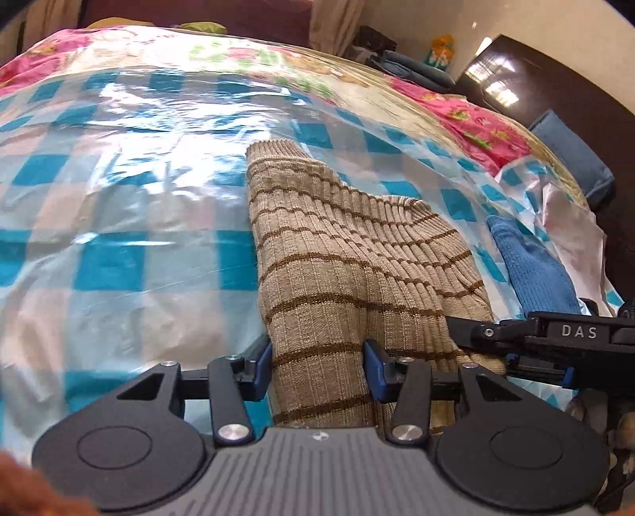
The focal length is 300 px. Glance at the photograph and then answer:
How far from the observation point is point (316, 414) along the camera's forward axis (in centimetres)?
12.3

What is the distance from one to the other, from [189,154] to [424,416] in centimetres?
31.5

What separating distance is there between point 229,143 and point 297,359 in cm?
28.0

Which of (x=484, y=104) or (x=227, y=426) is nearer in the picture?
(x=227, y=426)

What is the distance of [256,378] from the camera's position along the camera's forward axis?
101mm

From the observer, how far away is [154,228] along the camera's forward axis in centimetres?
20.6

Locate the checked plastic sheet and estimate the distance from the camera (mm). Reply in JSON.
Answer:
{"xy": [119, 222], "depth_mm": 195}

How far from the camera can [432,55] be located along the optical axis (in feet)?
4.508

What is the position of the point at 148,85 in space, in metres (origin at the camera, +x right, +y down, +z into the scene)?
(-0.257, -0.286, 0.318)

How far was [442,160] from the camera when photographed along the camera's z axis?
51.8 cm

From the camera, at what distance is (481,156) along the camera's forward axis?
0.713 m

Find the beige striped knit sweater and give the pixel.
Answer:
[357,254]

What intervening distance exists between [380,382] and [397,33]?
2404 millimetres

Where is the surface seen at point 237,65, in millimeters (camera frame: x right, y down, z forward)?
(-186, -475, 523)

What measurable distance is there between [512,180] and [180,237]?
811 millimetres

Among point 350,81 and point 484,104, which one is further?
point 484,104

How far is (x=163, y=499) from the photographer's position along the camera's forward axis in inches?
1.43

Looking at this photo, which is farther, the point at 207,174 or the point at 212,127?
the point at 212,127

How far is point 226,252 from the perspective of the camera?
0.717 ft
